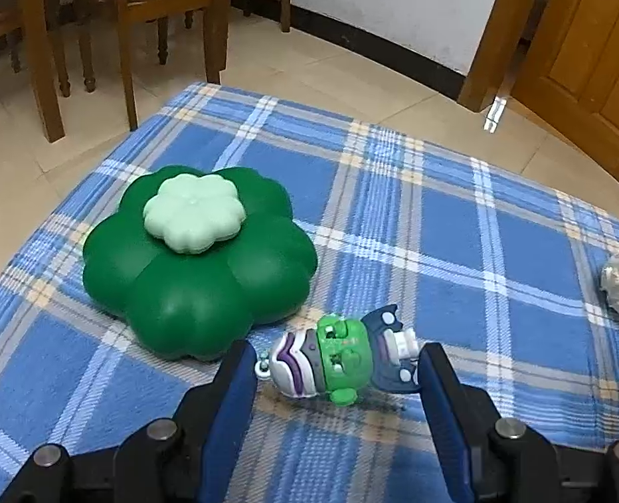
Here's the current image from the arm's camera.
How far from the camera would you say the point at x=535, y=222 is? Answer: Around 23.0 centimeters
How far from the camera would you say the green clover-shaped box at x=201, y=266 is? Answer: Around 14.3 centimeters
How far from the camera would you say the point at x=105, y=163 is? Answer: Around 21.4 centimeters
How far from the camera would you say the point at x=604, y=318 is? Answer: Around 18.3 centimeters
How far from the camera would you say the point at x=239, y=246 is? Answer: Around 15.3 centimeters
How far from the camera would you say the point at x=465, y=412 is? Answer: Around 8.1 centimeters
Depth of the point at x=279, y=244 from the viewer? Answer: Around 15.7 centimeters
